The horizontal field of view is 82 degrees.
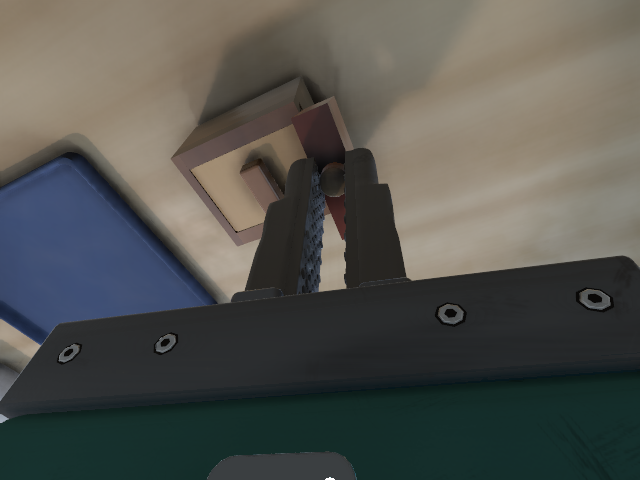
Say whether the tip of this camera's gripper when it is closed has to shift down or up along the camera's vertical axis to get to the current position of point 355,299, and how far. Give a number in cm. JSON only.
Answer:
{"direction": "down", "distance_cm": 3.7}

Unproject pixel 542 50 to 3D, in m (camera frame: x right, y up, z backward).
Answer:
(0.116, 0.099, -0.191)

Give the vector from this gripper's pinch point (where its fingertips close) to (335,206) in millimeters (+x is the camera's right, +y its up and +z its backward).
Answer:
(1, -12, -8)

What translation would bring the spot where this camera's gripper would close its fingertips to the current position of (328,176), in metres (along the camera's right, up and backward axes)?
(-0.003, -0.002, 0.008)

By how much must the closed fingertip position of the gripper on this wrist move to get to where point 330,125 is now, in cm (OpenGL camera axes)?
(-0.2, 1.9, 0.6)

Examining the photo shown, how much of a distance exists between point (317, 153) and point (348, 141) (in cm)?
3.0

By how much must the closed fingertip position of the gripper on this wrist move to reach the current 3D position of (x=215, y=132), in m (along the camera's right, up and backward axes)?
(-0.060, 0.029, -0.040)

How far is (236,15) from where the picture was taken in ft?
0.614

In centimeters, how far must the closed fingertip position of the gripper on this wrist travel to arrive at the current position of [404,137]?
9.3

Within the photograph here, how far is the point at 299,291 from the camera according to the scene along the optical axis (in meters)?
0.091

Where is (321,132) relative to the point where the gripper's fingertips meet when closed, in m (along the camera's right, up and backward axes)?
(-0.005, 0.016, 0.005)

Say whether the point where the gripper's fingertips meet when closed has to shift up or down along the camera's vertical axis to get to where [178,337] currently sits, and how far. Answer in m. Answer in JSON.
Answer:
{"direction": "down", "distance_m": 0.044}

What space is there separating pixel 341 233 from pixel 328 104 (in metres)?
0.054

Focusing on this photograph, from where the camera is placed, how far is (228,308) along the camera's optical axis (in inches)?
2.79

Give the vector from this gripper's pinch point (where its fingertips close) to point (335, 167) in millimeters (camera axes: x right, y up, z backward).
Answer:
(0, 2, 8)

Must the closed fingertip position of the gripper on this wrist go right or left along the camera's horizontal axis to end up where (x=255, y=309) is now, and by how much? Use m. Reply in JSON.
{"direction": "left", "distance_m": 0.018}

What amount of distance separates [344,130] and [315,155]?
0.103 feet

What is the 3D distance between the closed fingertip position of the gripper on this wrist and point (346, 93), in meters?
0.082

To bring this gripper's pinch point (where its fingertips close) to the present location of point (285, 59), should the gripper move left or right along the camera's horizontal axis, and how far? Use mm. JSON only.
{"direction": "left", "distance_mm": 25}

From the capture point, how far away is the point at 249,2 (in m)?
0.183
